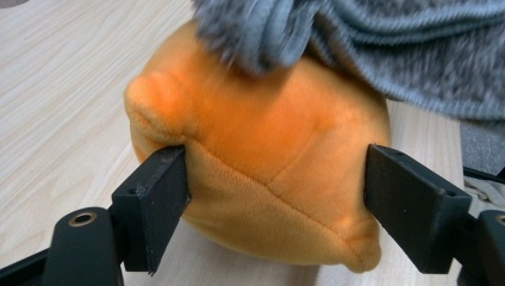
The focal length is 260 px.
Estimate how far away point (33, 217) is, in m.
0.162
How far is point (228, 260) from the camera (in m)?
0.145
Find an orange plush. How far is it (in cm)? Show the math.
Position in the image: (275, 132)
Opposite edges: (126, 109), (363, 183)
Span in the image = √((363 − 126)² + (183 − 109)²) = 248 px
Real span ≈ 8.2 cm
Depth = focal length × real span / span in the image = 260 × 8.2 / 248 = 8.6 cm
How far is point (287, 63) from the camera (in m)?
0.091
